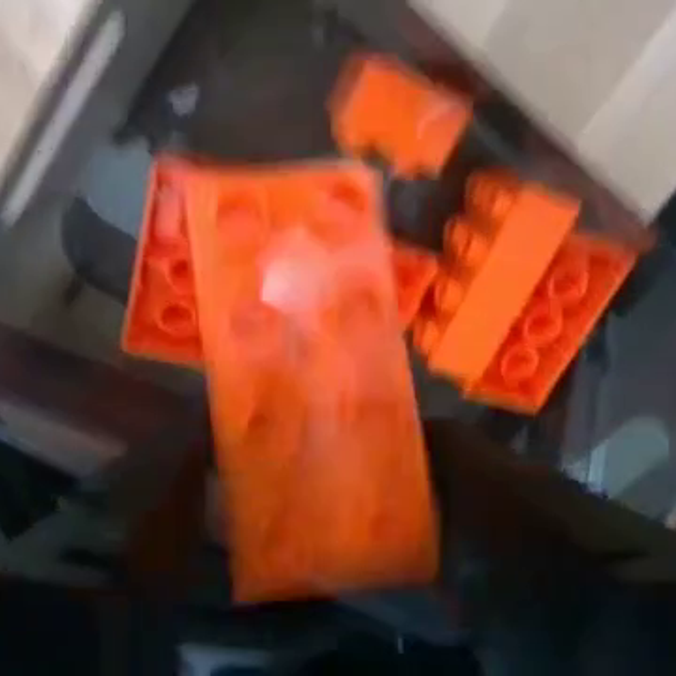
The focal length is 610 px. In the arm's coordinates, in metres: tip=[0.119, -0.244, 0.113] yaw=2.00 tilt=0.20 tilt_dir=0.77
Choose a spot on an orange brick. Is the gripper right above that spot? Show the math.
Orange brick: pixel (316, 384)
Where the gripper would land: (309, 449)
Offset right in the picture ~ 0.000 m
Offset up in the picture ~ 0.019 m
Picture right, in the arm's axes = (cos(yaw), sin(yaw)) = (cos(2.00), sin(2.00)) = (-0.416, 0.909)
Picture up, in the arm's axes = (-sin(yaw), cos(yaw)) = (-0.909, -0.416)
Move = offset right * picture right + offset up * picture up = 0.000 * (-0.416, 0.909) + 0.019 * (-0.909, -0.416) = (-0.017, -0.008) m
Goal = tip + move = (0.119, -0.244) + (-0.017, -0.008) = (0.102, -0.252) m
Length of the move = sqrt((-0.017)**2 + (-0.008)**2) = 0.019 m
Lined up (within 0.02 m)? 0.019 < 0.02, so yes
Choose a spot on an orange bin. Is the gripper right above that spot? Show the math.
Orange bin: pixel (23, 357)
Where the gripper would land: (309, 449)
Offset right in the picture ~ -0.066 m
Offset up in the picture ~ -0.009 m (as if seen from straight overhead; perspective puts the point's pixel above the landing spot)
Picture right, in the arm's axes = (cos(yaw), sin(yaw)) = (cos(2.00), sin(2.00)) = (-0.416, 0.909)
Picture up, in the arm's axes = (-sin(yaw), cos(yaw)) = (-0.909, -0.416)
Move = offset right * picture right + offset up * picture up = -0.066 * (-0.416, 0.909) + (-0.009) * (-0.909, -0.416) = (0.036, -0.056) m
Goal = tip + move = (0.119, -0.244) + (0.036, -0.056) = (0.155, -0.300) m
Length of the move = sqrt(0.036**2 + (-0.056)**2) = 0.067 m
Lined up (within 0.02 m)? 0.067 >= 0.02, so no
